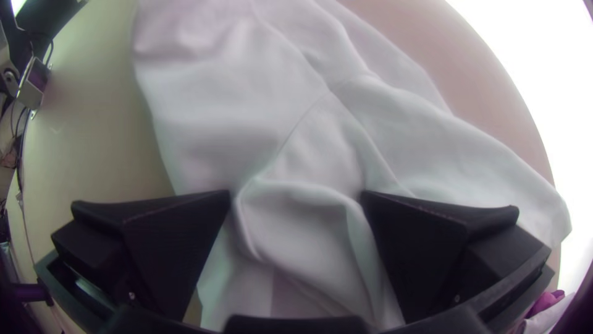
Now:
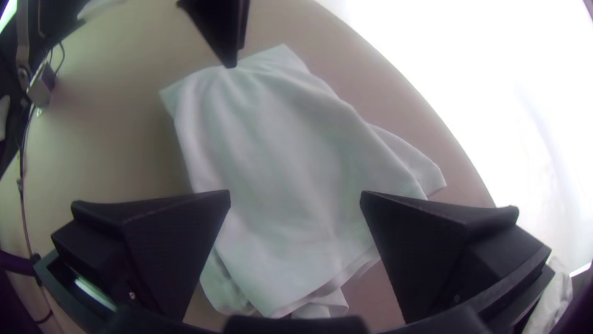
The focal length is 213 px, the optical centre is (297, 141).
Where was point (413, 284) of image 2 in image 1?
on the gripper
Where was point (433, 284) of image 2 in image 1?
on the gripper
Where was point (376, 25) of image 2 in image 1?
out of view
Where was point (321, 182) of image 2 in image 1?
hidden
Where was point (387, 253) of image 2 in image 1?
on the gripper
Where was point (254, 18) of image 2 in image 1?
out of view
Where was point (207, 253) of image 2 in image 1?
on the gripper
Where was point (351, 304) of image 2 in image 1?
out of view
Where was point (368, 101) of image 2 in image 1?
[473, 91]
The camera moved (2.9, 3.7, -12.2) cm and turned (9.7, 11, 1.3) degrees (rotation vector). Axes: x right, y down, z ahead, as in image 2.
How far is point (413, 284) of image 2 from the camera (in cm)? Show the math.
Same point in image 1: it moves with the camera, so can't triangulate
Depth by eye ≈ 5.6 cm
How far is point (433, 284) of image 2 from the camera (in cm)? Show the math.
Same point in image 1: it moves with the camera, so can't triangulate
Depth by eye ≈ 4.6 cm
